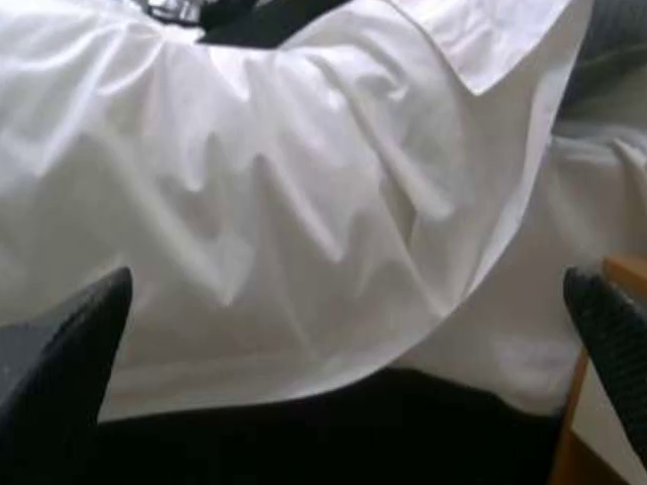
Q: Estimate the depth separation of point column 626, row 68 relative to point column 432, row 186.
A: 6 in
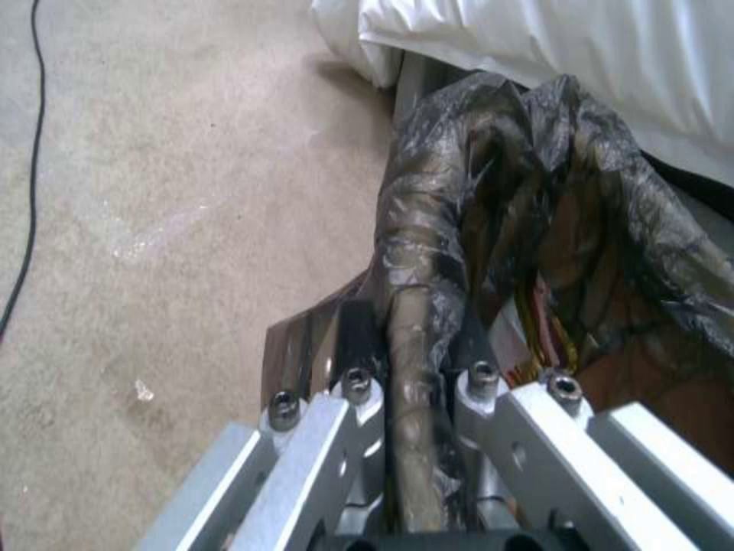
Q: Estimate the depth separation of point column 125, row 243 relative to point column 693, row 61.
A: 4 in
